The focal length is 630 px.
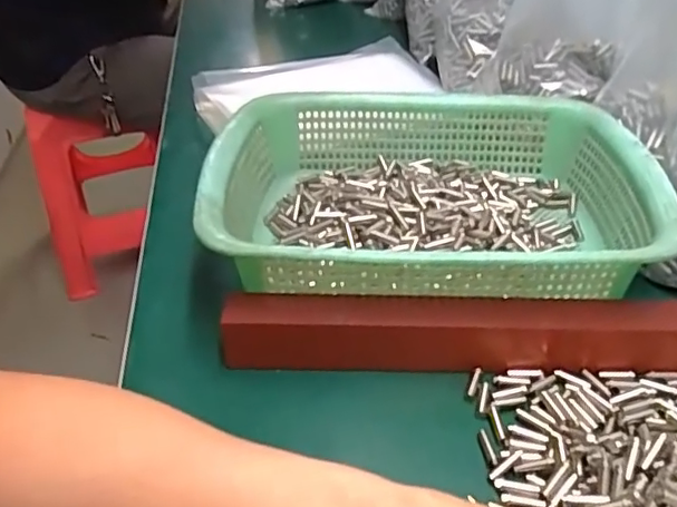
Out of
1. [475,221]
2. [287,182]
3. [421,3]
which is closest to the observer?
[475,221]

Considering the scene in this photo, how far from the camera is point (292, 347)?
370mm

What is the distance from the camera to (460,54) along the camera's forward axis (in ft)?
2.188

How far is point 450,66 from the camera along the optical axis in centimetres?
68.0

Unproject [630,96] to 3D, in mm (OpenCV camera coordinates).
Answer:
(238, -128, 488)

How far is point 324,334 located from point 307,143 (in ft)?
0.697

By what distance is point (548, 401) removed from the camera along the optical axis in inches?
13.82

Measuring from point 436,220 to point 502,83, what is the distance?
7.75 inches

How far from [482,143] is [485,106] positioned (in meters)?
0.031

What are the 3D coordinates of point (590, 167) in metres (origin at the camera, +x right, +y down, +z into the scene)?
(0.202, -0.069, 0.486)

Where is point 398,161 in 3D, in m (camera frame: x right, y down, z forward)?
(0.053, -0.080, 0.533)

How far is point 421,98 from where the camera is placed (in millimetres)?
510

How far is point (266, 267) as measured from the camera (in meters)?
0.364

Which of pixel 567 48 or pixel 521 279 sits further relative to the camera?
pixel 567 48

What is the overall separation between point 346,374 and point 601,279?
0.161 m

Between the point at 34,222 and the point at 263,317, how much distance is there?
1.502 m

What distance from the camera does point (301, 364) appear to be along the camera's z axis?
1.242ft

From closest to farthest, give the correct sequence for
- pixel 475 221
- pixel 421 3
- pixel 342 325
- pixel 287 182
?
1. pixel 342 325
2. pixel 475 221
3. pixel 287 182
4. pixel 421 3

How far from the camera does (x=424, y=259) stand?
34.0 centimetres

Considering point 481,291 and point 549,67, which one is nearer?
point 481,291

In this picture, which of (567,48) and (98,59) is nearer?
(567,48)

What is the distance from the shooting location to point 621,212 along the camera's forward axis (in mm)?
430

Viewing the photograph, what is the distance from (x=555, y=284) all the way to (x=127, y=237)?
1.281m
